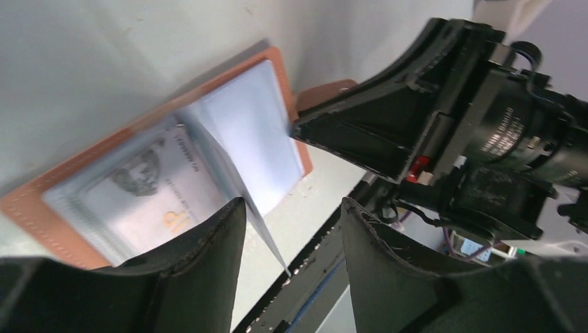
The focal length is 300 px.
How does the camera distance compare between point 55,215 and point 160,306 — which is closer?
point 160,306

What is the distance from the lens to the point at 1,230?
123 mm

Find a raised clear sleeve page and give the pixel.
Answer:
[267,239]

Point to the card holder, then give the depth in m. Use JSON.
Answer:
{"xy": [41, 201], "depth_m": 0.128}

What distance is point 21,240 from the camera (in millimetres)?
129

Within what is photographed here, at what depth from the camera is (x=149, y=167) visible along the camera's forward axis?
14.6 centimetres

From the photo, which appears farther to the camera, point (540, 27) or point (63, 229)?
point (540, 27)

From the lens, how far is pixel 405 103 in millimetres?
186

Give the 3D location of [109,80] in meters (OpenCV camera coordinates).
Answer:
(-0.084, -0.040, 0.134)

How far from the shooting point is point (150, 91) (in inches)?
5.84

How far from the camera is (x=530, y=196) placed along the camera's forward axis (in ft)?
0.97

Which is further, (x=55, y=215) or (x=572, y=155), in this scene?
(x=572, y=155)

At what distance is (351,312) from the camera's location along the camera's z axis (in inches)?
16.81

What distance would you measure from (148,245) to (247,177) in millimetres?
72

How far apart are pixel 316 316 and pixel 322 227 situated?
12.2cm

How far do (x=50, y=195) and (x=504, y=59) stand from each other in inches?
8.87

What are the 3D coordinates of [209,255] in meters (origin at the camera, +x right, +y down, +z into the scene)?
(-0.025, 0.025, 0.085)

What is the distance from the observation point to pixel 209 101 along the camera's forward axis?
0.537 ft

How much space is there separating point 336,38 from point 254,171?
0.13 m
